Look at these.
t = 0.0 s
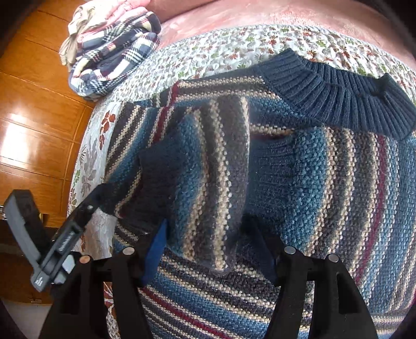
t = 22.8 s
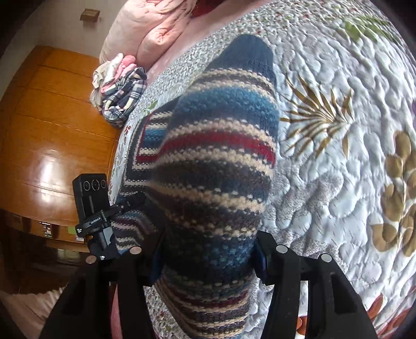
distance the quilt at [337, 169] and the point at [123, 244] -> 236 millimetres
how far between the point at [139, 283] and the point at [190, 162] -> 61 millimetres
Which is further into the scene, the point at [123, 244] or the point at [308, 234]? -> The point at [123, 244]
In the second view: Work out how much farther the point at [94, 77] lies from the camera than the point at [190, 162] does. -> 471 millimetres
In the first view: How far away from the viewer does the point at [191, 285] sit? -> 129 millimetres
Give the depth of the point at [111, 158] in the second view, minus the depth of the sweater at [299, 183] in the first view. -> 1667 millimetres
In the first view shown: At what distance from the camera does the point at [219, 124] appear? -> 119 millimetres
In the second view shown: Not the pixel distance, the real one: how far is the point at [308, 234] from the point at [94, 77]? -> 986 millimetres
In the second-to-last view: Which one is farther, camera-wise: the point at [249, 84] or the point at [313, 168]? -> The point at [249, 84]
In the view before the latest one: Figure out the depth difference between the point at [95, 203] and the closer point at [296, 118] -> 42 millimetres
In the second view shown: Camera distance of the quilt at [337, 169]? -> 92 millimetres
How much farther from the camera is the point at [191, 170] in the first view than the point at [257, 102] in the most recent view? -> 46 millimetres
